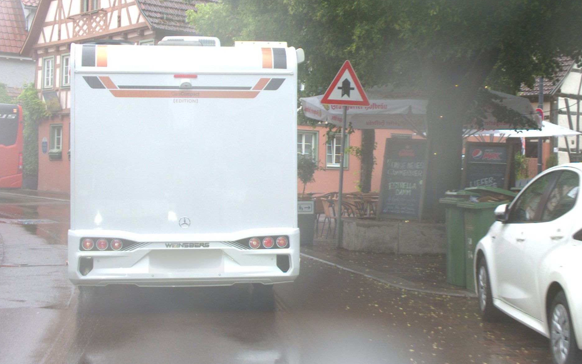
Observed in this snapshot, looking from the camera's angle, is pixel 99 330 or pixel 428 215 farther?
pixel 428 215

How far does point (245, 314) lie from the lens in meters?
10.1

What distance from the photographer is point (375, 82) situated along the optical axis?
19229 mm

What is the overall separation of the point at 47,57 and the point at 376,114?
24233 millimetres

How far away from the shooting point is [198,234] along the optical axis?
10.0 metres

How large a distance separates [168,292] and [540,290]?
3602 mm

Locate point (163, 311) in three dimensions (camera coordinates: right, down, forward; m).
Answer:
(-1.24, 1.25, 10.32)

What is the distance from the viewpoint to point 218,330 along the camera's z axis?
9.94 m

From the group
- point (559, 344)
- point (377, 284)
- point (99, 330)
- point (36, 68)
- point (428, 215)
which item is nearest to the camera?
point (559, 344)

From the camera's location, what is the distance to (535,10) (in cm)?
1378

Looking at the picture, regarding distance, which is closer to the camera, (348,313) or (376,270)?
(348,313)

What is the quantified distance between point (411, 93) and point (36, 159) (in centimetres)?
1776

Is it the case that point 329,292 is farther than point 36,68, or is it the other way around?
point 36,68

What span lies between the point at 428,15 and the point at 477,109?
456 centimetres

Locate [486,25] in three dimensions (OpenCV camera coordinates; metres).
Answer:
(2.94, -2.34, 15.95)

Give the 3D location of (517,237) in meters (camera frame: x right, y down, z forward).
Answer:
(1.90, 0.46, 8.91)

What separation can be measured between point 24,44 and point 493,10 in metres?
35.2

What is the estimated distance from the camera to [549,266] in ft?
25.8

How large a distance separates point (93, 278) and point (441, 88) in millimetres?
9079

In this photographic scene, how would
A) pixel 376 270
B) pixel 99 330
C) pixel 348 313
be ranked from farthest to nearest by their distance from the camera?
pixel 376 270 > pixel 348 313 > pixel 99 330

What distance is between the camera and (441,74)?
17474 mm

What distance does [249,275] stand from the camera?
33.0ft

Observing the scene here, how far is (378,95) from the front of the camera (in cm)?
1699
